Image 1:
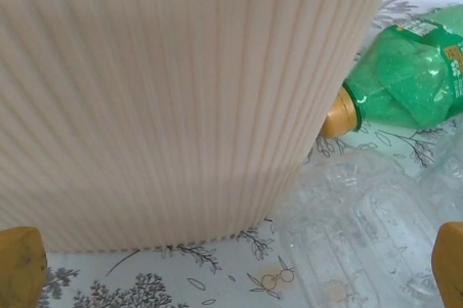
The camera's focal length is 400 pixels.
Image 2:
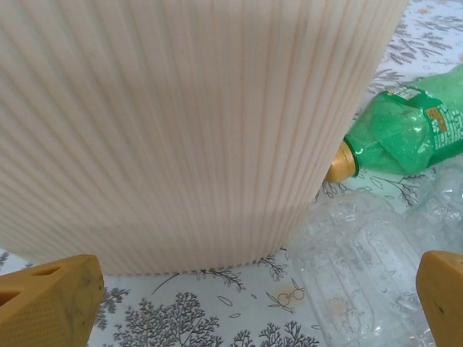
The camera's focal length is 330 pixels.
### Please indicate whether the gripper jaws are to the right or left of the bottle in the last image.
left

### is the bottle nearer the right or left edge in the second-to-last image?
right

